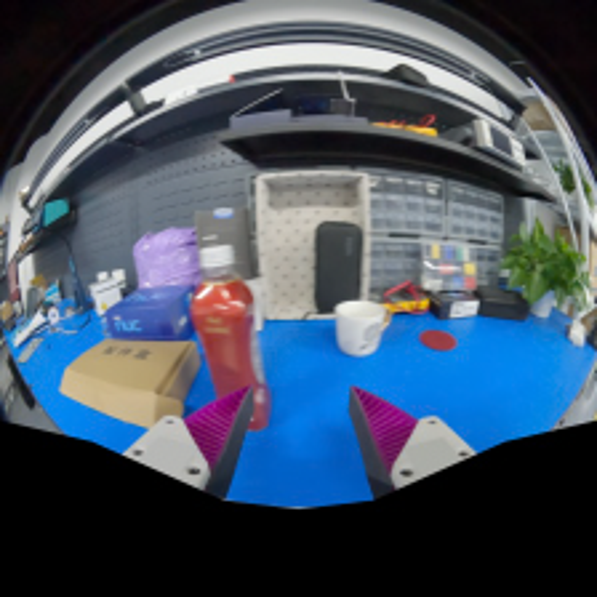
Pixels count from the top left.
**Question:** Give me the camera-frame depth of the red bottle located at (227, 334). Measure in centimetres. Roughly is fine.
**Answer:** 22

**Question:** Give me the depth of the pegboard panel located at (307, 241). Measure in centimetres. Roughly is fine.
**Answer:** 58

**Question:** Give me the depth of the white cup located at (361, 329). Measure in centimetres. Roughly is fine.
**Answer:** 38

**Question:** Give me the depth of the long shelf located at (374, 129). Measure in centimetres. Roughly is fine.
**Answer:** 41

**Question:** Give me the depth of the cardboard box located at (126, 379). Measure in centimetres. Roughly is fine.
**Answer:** 25

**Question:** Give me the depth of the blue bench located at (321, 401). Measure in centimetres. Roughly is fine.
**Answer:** 32

